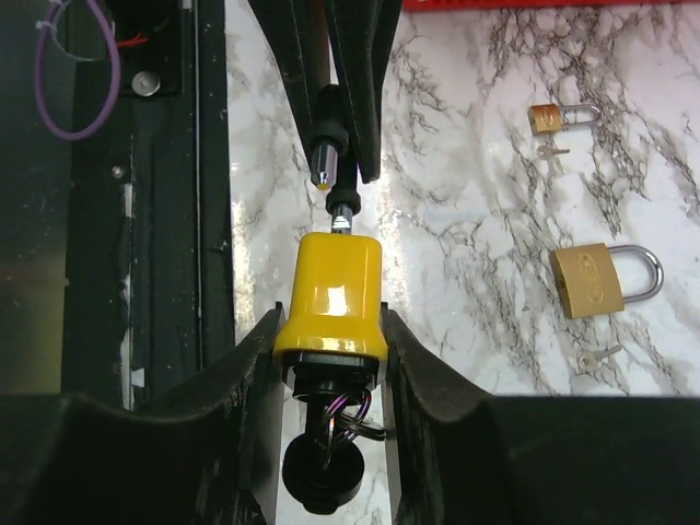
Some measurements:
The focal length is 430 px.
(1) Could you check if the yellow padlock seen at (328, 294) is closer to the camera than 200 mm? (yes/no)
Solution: yes
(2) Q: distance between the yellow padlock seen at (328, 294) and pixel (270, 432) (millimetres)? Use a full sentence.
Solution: The distance from the yellow padlock seen at (328, 294) to pixel (270, 432) is 39 mm.
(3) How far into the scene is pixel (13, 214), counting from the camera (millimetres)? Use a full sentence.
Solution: Pixel (13, 214) is at a depth of 423 mm.
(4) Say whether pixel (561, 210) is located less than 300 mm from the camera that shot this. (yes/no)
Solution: no
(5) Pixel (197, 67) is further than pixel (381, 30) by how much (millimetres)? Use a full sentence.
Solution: The depth of pixel (197, 67) exceeds that of pixel (381, 30) by 340 mm.
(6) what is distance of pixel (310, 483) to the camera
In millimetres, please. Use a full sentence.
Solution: From the lens, pixel (310, 483) is about 106 mm away.
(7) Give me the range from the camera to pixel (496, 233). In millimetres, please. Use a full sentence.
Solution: Relative to the camera, pixel (496, 233) sits at a depth of 422 mm.
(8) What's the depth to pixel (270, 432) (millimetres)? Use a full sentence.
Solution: Along the camera's viewing axis, pixel (270, 432) is 111 mm out.
